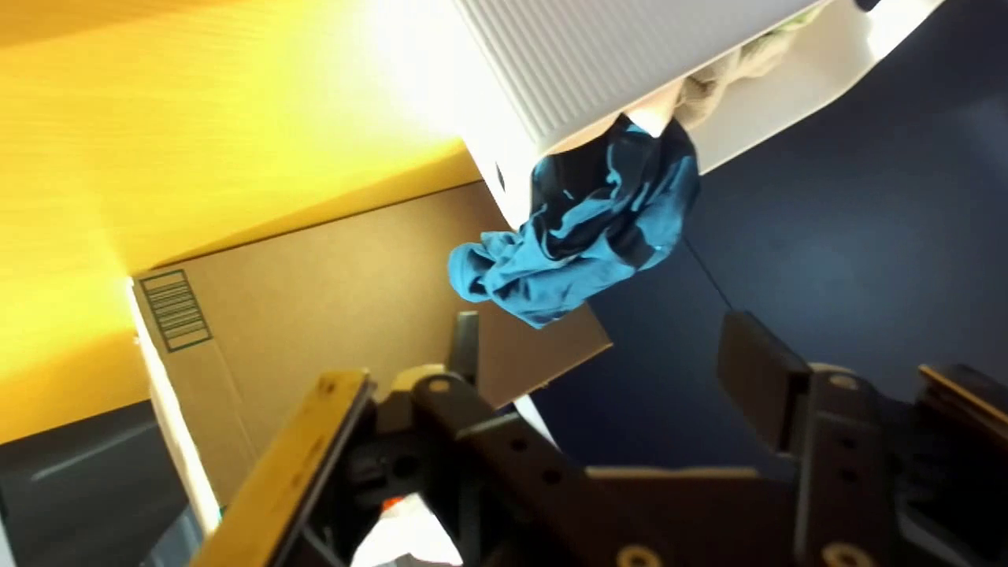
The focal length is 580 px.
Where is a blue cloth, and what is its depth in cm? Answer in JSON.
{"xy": [614, 187], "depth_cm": 39.8}
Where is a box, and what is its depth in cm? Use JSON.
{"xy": [331, 298], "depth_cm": 60.3}
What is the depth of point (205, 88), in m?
0.368
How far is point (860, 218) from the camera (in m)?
1.068
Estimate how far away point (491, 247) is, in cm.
47.5
